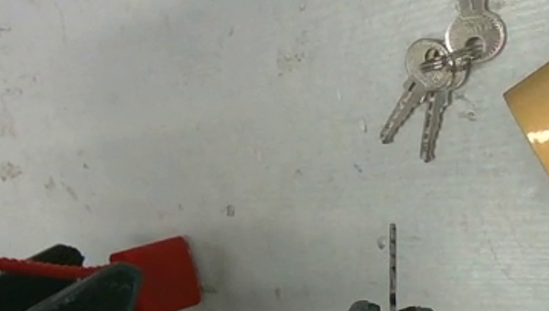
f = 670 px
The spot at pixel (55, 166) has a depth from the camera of 37.7 cm.
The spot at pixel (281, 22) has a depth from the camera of 27.3 cm.
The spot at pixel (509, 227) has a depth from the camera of 22.7 cm.
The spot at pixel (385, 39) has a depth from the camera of 24.5 cm.
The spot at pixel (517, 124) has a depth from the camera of 21.9 cm.
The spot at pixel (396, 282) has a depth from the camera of 26.0 cm.
